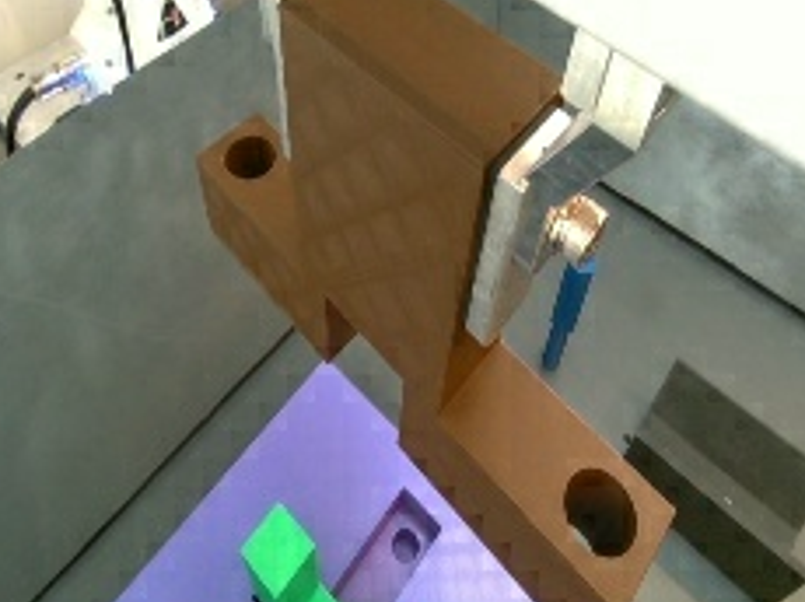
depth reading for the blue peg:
41.6 cm.
